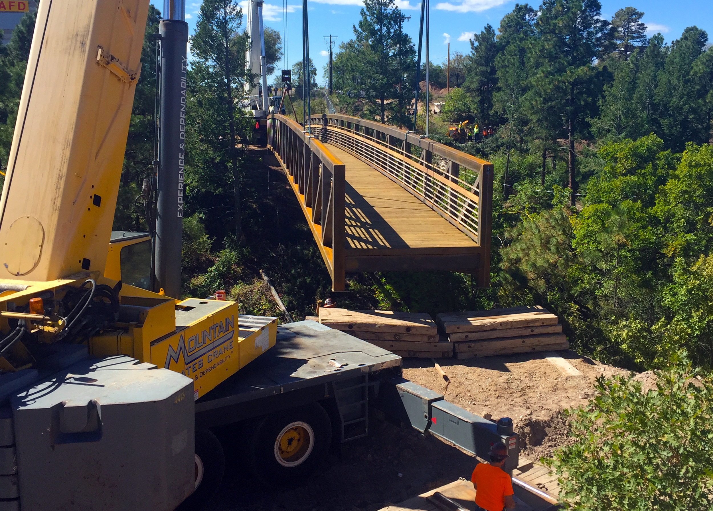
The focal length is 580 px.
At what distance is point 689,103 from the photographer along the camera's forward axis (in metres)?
44.3

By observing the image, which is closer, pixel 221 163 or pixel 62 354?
pixel 62 354

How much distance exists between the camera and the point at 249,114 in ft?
116

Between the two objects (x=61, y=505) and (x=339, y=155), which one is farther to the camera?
(x=339, y=155)

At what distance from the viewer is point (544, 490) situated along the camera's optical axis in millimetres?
6641

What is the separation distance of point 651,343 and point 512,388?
8781 millimetres

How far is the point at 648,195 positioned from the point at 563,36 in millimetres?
23113

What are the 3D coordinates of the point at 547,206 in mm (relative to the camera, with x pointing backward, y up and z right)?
(-37562, 3184, 12374)

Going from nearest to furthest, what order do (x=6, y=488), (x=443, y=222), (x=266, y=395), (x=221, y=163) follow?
(x=6, y=488) < (x=266, y=395) < (x=443, y=222) < (x=221, y=163)

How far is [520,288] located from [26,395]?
1636 centimetres

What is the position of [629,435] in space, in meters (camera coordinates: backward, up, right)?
(-4.39, -1.36, 2.07)

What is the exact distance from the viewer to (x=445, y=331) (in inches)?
462

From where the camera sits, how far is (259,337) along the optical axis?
7.47 metres

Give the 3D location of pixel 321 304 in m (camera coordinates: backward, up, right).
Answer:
(-20.47, -1.71, -1.23)

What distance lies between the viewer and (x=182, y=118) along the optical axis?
744cm

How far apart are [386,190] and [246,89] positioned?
22834mm

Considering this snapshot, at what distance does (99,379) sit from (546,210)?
22.5 m

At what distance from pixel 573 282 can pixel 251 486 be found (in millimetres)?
16600

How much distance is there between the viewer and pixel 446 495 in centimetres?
643

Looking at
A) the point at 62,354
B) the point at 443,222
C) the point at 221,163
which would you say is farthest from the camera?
the point at 221,163

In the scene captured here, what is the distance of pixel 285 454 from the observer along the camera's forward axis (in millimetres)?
7098

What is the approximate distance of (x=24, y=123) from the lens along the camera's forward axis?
16.7ft
